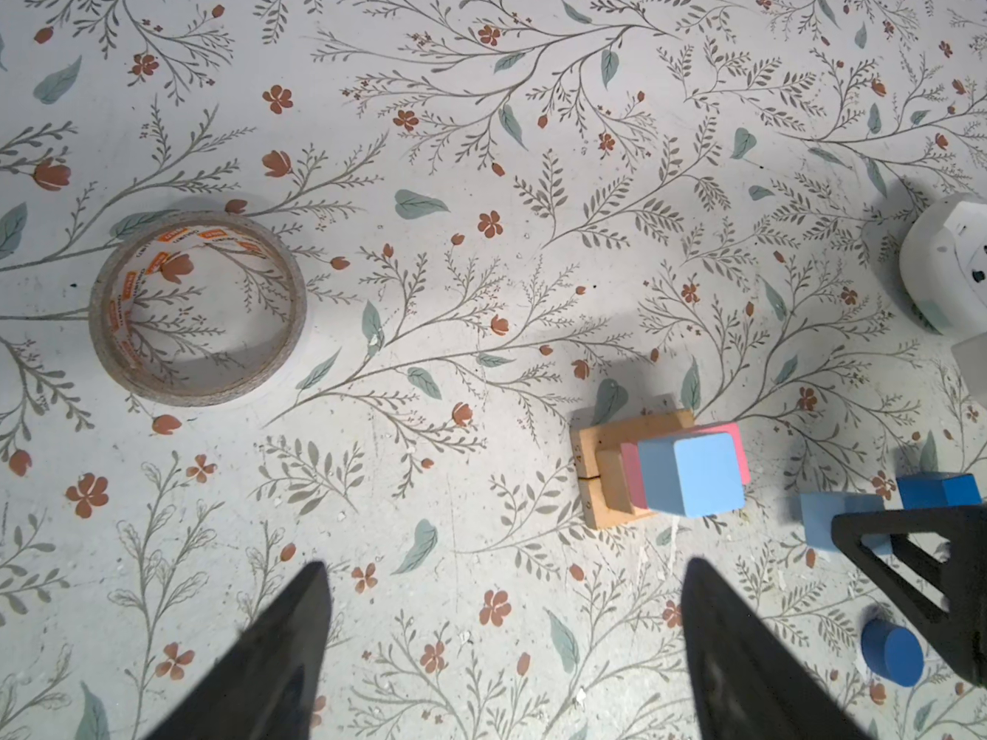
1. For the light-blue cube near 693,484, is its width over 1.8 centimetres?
Yes
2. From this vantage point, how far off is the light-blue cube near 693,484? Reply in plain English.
The depth is 20.7 centimetres.
